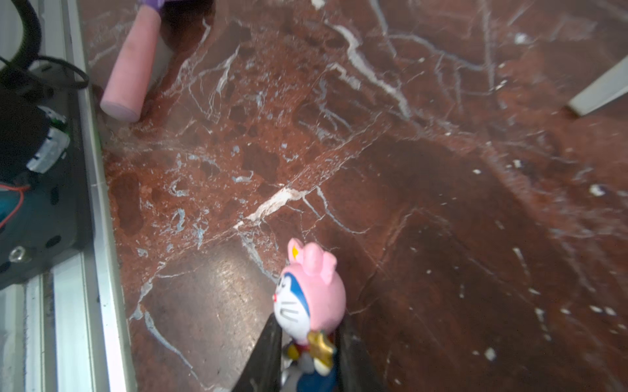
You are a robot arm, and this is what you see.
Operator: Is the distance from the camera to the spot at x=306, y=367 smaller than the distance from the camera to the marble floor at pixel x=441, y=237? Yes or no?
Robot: yes
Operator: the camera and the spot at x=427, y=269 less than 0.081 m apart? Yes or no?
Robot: no
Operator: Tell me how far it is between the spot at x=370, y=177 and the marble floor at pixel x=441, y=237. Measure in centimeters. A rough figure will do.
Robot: 6
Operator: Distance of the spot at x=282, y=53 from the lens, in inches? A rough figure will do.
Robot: 8
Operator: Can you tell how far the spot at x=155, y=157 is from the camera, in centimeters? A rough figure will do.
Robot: 18
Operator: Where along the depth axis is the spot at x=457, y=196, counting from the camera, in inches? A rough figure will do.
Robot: 6
